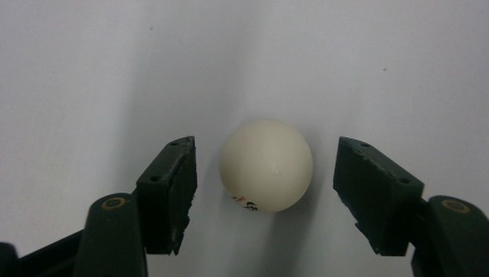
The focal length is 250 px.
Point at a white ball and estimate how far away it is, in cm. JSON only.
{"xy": [265, 169], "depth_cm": 9.5}
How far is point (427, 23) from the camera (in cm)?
12.1
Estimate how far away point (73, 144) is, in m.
0.148
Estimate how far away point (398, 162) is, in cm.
12.2
